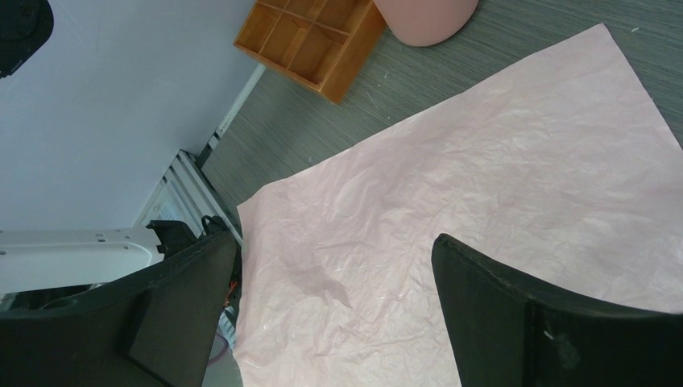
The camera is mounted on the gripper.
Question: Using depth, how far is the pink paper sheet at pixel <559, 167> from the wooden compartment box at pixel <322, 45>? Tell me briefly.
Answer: They're about 38.8 cm apart.

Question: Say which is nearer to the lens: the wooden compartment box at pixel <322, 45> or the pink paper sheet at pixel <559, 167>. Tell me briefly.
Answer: That's the pink paper sheet.

